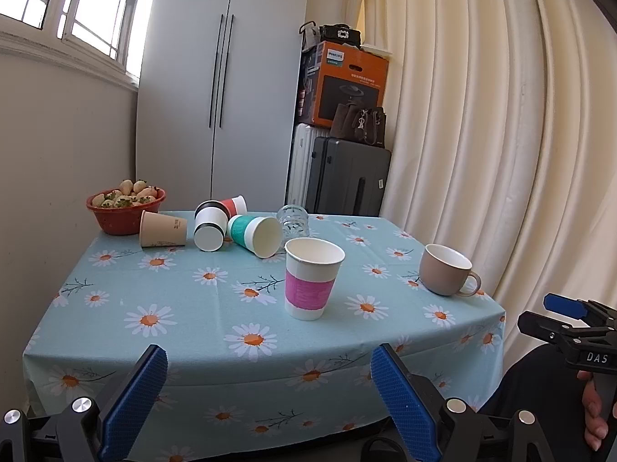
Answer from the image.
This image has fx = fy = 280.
After a horizontal flip of the picture, would the waxy pink-banded paper cup @ (320, 265) sit further to the left or right than the tan cup @ (445, 269)? right
From which side should air be blown at the red bowl @ (116, 222) to move it away from the photo's middle, right or left? right
Starting at the tan cup @ (445, 269) and applying the offset to the waxy pink-banded paper cup @ (320, 265) twice, on which side of the waxy pink-banded paper cup @ (320, 265) do you land, left or right? left
